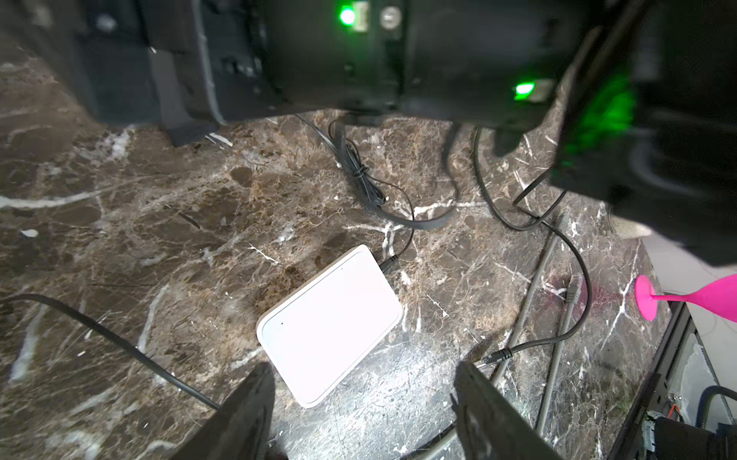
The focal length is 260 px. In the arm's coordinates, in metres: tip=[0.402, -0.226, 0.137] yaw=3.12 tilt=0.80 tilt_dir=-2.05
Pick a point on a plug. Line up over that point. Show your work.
Plug: pixel (388, 265)
Spot straight below the gripper: (301, 337)
Error right in the image ≈ 0.080 m
Error up in the image ≈ 0.054 m
Image right, in the arm's axes = (cos(yaw), sin(yaw)) = (cos(3.12), sin(3.12)) = (-1.000, 0.022)
Image up, in the arm's axes = (-sin(yaw), cos(yaw)) = (-0.022, -1.000)
Move = error right · image right + error up · image up = 0.080 · (-1.000, 0.022) + 0.054 · (-0.022, -1.000) = (-0.081, -0.052) m
Target = tip + move = (0.402, -0.226) + (-0.081, -0.052) = (0.321, -0.278) m
Distance to move = √((-0.081)² + (-0.052)²) = 0.096 m
Lined up to begin with (within 0.02 m)? 0.096 ≥ 0.02, so no
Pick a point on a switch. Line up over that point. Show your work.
Switch: pixel (329, 326)
Spot straight below the gripper: (301, 337)
Error right in the image ≈ 0.021 m
Error up in the image ≈ 0.006 m
Image right, in the arm's axes = (cos(yaw), sin(yaw)) = (cos(3.12), sin(3.12)) = (-1.000, 0.022)
Image up, in the arm's axes = (-sin(yaw), cos(yaw)) = (-0.022, -1.000)
Move = error right · image right + error up · image up = 0.021 · (-1.000, 0.022) + 0.006 · (-0.022, -1.000) = (-0.021, -0.006) m
Target = tip + move = (0.402, -0.226) + (-0.021, -0.006) = (0.381, -0.232) m
Distance to move = √((-0.021)² + (-0.006)²) = 0.022 m
Lined up to begin with (within 0.02 m)? 0.022 ≥ 0.02, so no
